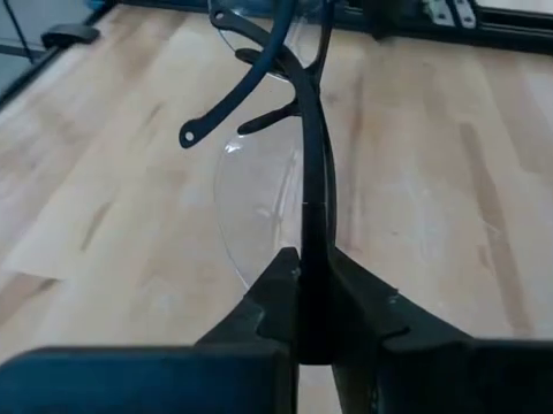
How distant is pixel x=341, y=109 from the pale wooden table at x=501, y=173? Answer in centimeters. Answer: about 14.5 centimeters
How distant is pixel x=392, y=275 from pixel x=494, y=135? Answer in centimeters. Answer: about 19.3 centimeters
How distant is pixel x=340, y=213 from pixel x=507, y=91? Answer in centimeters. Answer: about 25.8 centimeters
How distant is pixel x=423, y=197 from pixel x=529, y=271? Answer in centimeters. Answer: about 8.3 centimeters
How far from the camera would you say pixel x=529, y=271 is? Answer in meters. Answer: about 0.245 meters
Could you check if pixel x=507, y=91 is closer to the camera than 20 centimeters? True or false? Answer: false
